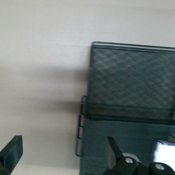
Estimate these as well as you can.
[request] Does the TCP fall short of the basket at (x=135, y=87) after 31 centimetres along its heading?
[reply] no
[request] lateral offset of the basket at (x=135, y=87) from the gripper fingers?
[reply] About 17.6 centimetres right, I think.
